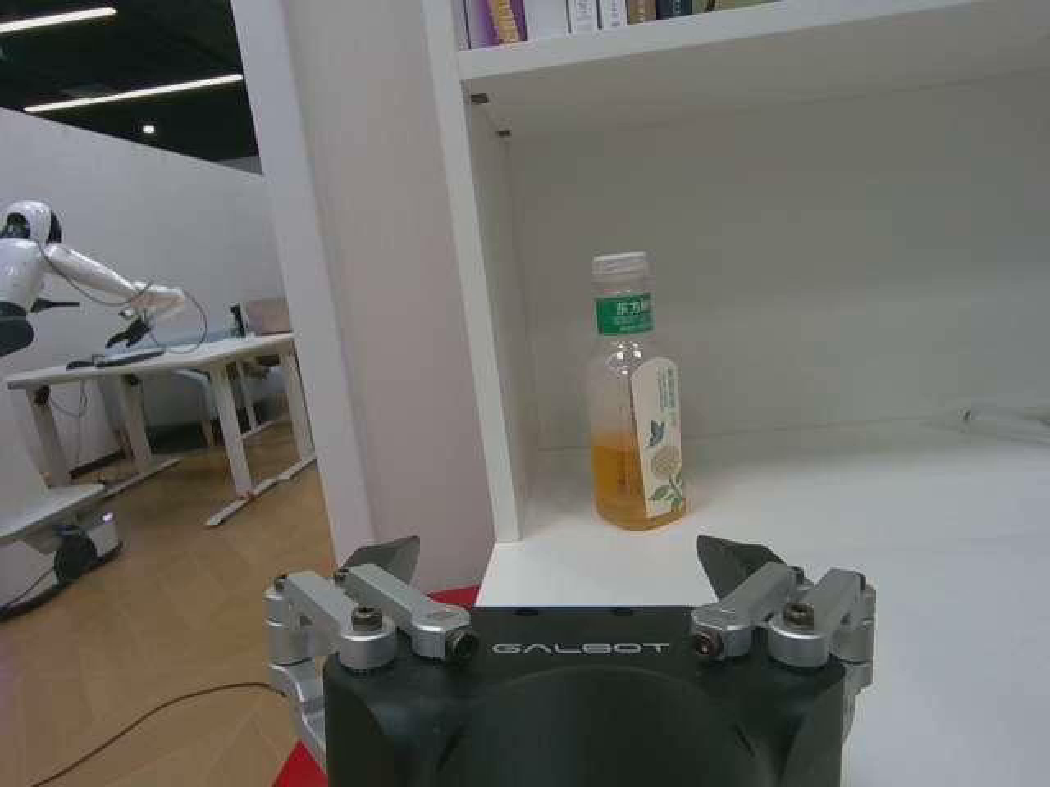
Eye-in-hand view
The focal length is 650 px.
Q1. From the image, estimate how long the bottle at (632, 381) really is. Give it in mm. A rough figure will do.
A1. 201

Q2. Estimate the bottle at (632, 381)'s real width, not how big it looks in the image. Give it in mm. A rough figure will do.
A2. 67

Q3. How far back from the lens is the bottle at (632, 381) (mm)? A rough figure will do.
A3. 457

